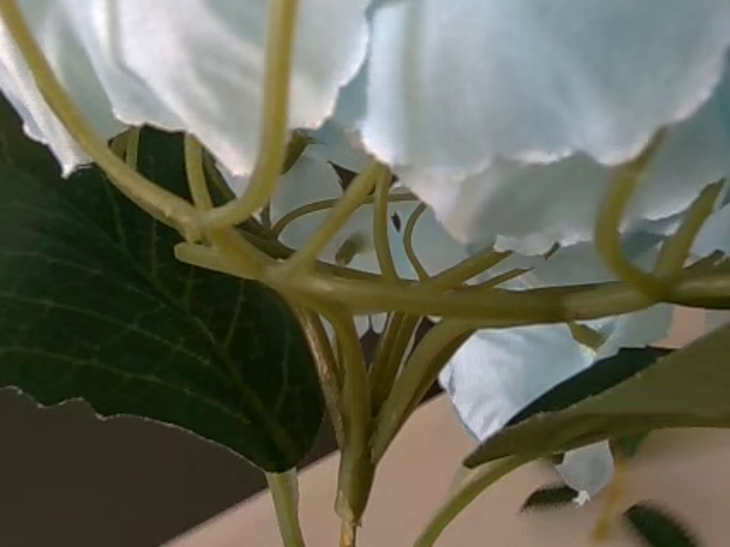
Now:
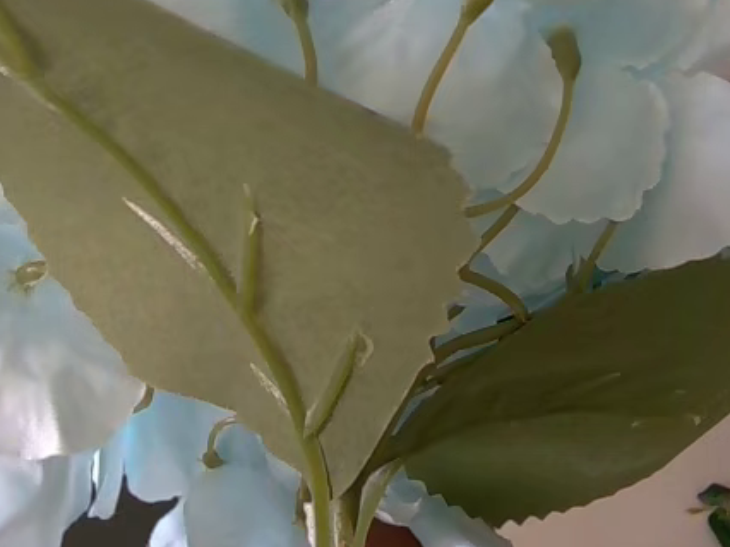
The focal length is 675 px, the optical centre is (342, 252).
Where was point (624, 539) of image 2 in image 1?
out of view
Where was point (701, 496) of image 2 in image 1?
out of view
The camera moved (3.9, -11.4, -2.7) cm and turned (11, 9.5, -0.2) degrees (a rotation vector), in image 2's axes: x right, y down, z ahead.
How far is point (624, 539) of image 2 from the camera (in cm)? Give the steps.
Match in image 1: out of view, so can't triangulate
Estimated depth ≈ 52.9 cm
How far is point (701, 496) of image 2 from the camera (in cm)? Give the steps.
Match in image 1: out of view, so can't triangulate
Estimated depth ≈ 57.1 cm
